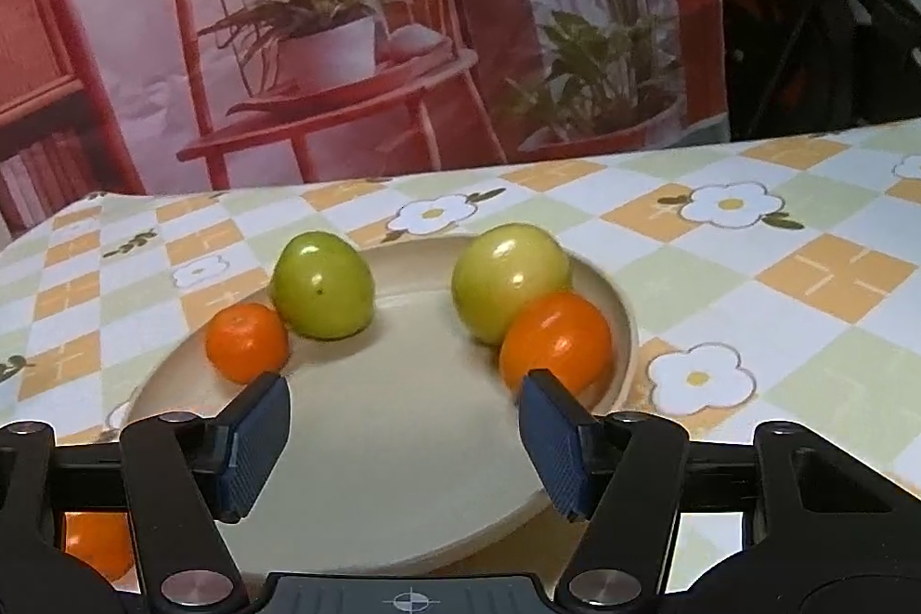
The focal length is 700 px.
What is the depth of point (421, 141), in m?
1.044
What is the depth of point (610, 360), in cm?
22.4
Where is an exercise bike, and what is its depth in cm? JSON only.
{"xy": [829, 44], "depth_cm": 101.5}
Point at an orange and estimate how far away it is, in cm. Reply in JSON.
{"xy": [246, 342], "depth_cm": 28.5}
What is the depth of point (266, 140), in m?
0.968
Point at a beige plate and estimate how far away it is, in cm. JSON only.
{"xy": [406, 467], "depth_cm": 22.6}
